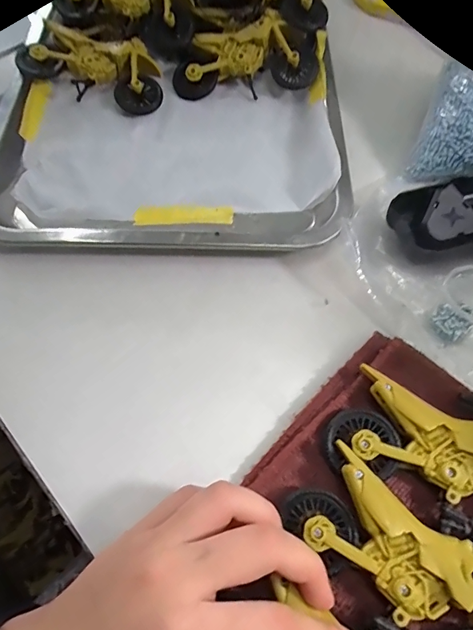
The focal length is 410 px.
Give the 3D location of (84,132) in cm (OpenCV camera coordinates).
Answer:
(-12.2, -14.7, 33.0)

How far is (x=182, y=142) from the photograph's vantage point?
1.100 feet

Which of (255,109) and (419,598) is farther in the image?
(255,109)

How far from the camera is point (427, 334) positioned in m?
0.257

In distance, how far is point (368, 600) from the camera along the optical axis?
191 millimetres

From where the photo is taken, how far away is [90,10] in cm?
36.0

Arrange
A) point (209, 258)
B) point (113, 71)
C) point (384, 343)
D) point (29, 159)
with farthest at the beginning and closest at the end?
point (113, 71)
point (29, 159)
point (209, 258)
point (384, 343)

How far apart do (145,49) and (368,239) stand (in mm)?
260

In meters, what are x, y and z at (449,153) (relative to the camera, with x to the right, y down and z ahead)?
(0.153, -0.116, 0.296)

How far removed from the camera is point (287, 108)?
0.351 meters

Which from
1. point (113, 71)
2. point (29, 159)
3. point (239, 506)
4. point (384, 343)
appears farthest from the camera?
point (113, 71)

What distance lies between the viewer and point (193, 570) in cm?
15.7

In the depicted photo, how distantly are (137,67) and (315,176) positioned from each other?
183 mm

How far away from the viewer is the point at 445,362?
0.817 feet

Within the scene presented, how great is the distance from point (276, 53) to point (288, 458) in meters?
0.321

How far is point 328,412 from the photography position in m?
0.226

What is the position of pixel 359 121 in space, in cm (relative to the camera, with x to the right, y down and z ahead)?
(9.7, -15.4, 32.7)

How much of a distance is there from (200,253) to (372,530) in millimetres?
183

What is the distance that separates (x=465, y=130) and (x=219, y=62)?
0.204m

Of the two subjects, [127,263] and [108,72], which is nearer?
[127,263]

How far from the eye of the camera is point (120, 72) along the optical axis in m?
0.349

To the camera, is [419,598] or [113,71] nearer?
[419,598]

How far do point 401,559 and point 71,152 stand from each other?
1.098 feet
